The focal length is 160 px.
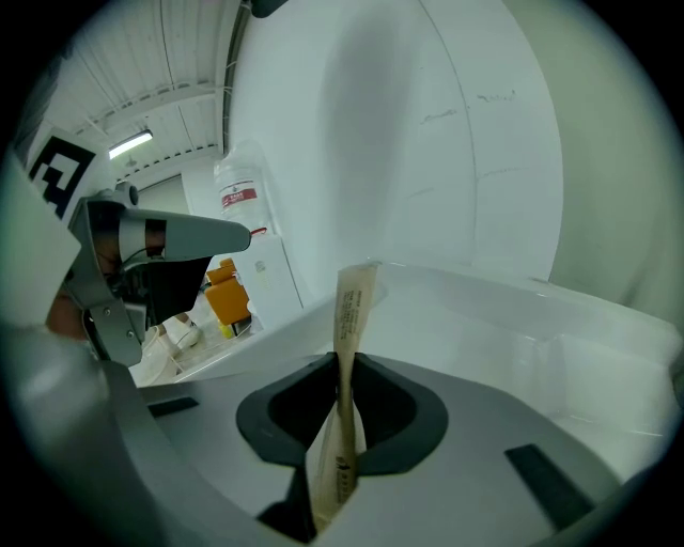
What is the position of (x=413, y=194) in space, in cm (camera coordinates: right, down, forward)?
(10.2, -11.5, 21.5)

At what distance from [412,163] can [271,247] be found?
0.82 metres

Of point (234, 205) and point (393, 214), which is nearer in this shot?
point (393, 214)

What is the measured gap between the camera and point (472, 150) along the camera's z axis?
12.7 centimetres

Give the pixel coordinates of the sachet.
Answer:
(351, 321)

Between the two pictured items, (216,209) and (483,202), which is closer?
(483,202)

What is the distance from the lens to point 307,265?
684 millimetres

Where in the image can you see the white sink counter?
[480,321]

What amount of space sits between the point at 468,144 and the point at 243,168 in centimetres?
99.3

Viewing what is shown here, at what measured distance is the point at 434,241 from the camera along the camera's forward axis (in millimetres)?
216

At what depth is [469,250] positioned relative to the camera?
0.582 ft

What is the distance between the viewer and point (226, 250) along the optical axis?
0.371 feet

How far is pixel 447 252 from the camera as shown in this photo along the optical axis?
206 millimetres

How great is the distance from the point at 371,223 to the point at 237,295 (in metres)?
1.47

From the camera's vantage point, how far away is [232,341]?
134.4 cm

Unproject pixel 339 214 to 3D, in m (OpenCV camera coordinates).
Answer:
(-0.011, -0.141, 0.376)

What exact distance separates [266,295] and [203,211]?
3.41 metres

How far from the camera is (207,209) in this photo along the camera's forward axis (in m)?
2.71

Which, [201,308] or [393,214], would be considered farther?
[201,308]
